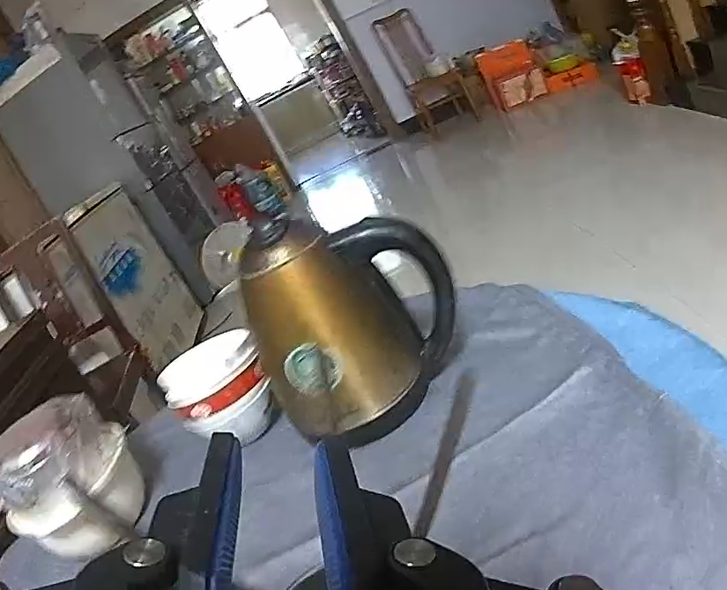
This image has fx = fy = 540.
Prompt: In this picture, how far from the camera is the spot at (x=545, y=239)? Roughly is fine. Answer in a sentence.
Response: The depth is 2.0 meters.

Prompt: checking depth order, the spot at (x=129, y=324) or the spot at (x=121, y=202) nearer the camera? Answer in a sentence.
Response: Pretty sure it's the spot at (x=129, y=324).

Prompt: Given 1.5 meters, is the spot at (x=19, y=328) nearer the camera than that?
Response: Yep.

Prompt: Please report how much more distance separates the camera from the spot at (x=559, y=18) than from the spot at (x=16, y=224). Roughly is fine. Tell me briefly.
Response: Roughly 1.8 meters farther from the camera.

